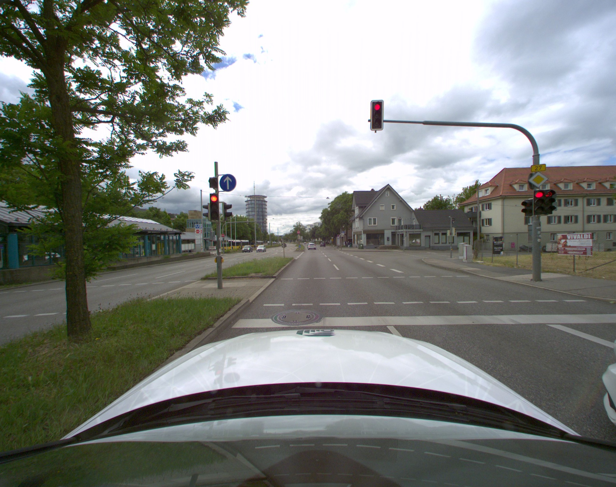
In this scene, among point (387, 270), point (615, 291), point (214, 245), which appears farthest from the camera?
point (214, 245)

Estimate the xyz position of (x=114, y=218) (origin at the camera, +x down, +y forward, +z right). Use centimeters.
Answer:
(-35, 342, -294)

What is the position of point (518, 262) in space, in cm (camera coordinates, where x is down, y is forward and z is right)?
(109, 1221, 1094)

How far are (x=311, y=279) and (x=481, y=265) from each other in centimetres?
965

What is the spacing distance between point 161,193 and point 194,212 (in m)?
70.6

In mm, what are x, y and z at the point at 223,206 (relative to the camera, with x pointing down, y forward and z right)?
(-1170, 7663, -2955)

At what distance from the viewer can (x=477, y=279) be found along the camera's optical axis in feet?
30.2

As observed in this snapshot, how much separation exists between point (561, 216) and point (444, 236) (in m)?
20.2

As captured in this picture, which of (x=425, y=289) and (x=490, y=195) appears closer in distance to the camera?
(x=425, y=289)

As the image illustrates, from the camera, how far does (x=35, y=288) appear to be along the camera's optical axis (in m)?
10.4

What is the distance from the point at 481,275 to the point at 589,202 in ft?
165

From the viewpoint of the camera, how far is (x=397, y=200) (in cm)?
4356

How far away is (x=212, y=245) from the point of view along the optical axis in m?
69.0

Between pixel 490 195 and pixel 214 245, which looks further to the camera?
pixel 214 245

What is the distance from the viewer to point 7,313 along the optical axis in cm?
583

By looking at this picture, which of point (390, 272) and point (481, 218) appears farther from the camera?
point (481, 218)

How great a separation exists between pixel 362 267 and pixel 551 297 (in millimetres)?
8122

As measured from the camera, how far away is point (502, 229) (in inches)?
1556

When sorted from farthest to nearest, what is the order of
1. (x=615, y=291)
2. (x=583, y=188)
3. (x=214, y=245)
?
(x=214, y=245), (x=583, y=188), (x=615, y=291)

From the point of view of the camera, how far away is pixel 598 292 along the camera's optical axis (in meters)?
6.44

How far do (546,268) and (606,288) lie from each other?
398 centimetres

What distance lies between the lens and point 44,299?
753 centimetres

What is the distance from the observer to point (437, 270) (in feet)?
40.4
